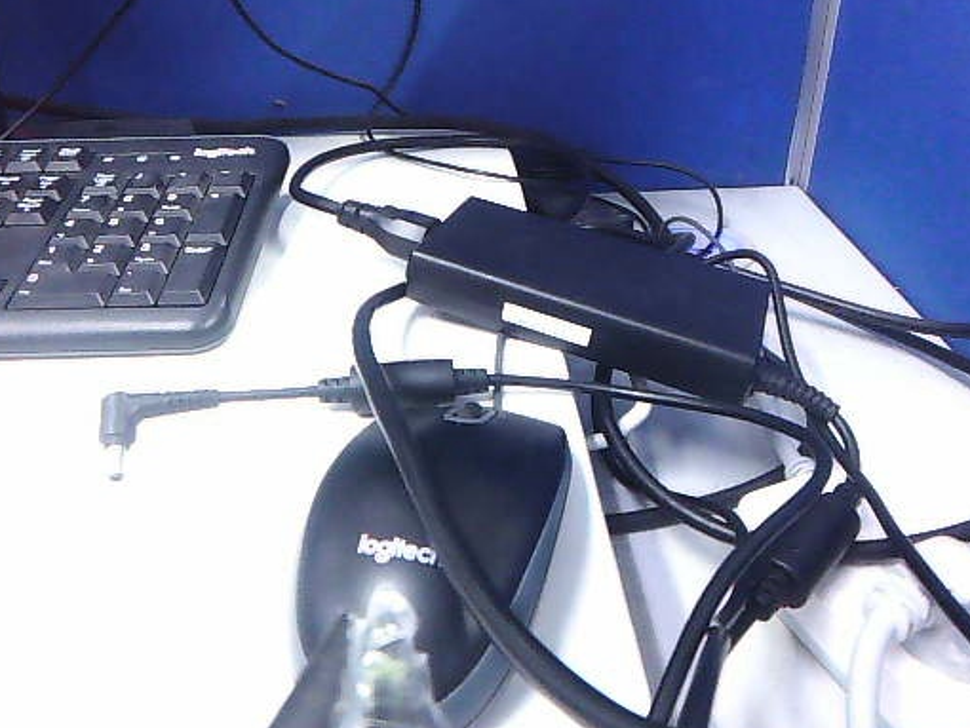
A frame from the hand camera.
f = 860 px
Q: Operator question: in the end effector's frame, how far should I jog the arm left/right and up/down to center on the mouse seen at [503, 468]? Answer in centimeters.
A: 2.1cm to the right, 7.0cm down.
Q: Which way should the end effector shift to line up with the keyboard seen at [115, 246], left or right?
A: Left.
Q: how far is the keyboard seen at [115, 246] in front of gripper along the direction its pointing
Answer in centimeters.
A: 24.3cm.
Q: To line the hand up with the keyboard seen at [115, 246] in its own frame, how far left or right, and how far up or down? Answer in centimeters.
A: 13.0cm to the left, 8.8cm down.
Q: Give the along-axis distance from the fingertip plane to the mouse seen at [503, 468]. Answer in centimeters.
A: 9.9cm.
